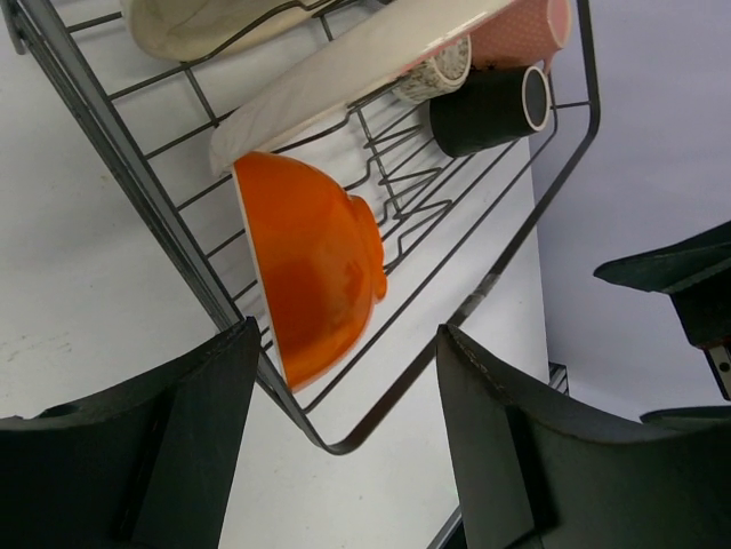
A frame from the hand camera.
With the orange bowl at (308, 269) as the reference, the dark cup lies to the right in the picture.
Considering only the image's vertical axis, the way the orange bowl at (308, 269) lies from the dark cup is down.
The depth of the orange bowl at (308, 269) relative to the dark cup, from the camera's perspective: closer.
